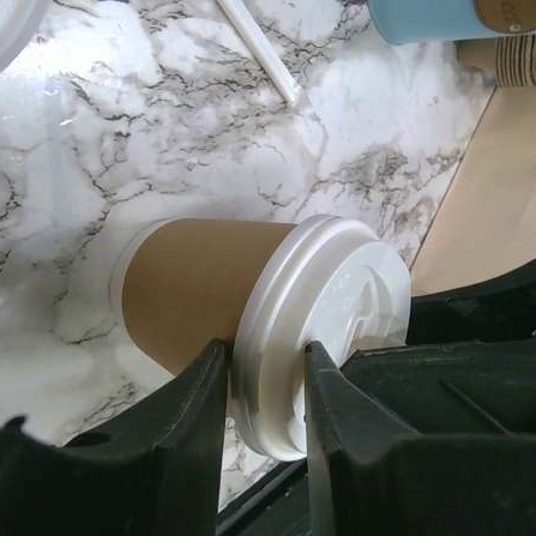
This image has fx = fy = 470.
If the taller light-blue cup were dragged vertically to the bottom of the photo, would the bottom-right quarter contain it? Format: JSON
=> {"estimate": "yes"}
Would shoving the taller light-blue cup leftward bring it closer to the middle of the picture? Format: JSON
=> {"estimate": "yes"}
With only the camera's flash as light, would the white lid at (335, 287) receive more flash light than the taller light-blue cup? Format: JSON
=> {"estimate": "yes"}
